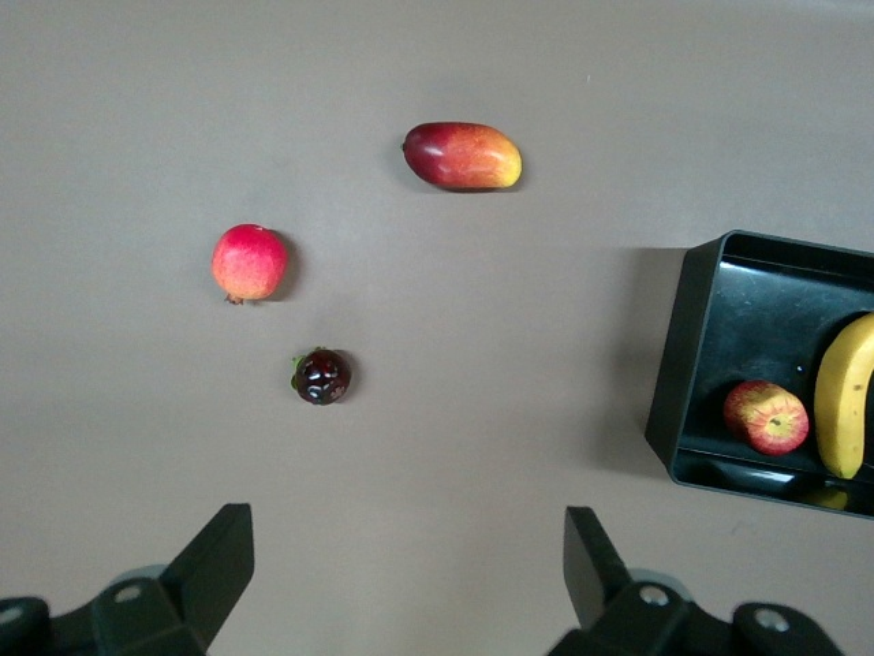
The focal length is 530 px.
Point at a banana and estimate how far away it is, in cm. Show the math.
Pixel: (848, 361)
Edges: (833, 472), (850, 323)
Span in pixels = √((850 − 833)² + (472 − 323)²) = 150 px
Actual span ≈ 16.0 cm
Depth = focal length × actual span / span in pixels = 530 × 16.0 / 150 = 56.5 cm
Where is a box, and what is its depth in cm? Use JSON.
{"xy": [762, 301], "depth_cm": 57.3}
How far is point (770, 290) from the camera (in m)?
0.572
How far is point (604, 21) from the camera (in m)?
0.550
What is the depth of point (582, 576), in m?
0.131
